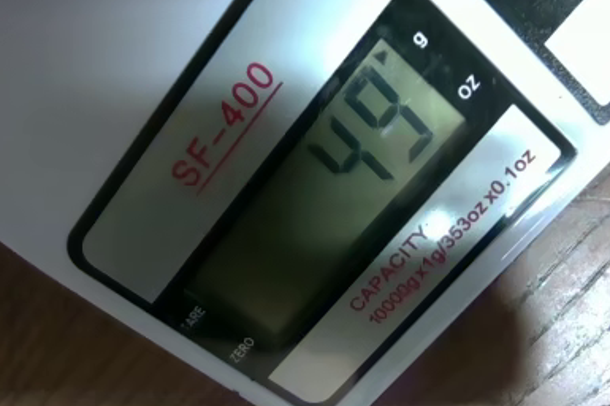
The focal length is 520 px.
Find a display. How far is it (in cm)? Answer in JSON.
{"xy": [382, 130], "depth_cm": 8.3}
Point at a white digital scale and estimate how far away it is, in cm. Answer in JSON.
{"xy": [276, 157], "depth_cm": 8.3}
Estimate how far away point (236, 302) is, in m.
0.091
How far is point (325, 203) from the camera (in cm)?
8.6
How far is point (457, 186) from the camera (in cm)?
8.7
